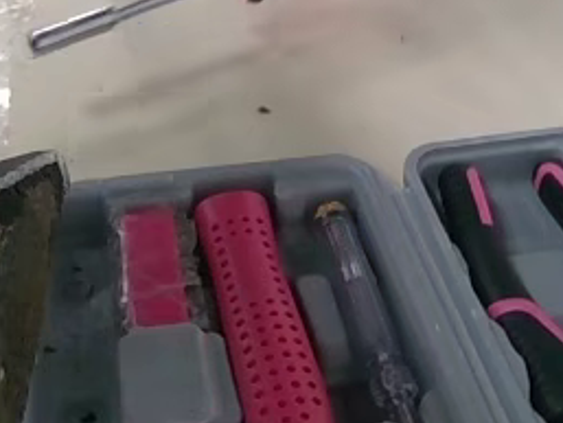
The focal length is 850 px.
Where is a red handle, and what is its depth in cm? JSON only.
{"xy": [281, 384], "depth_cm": 21.4}
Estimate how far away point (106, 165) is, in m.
0.301
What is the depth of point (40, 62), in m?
0.347
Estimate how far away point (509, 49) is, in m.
0.375
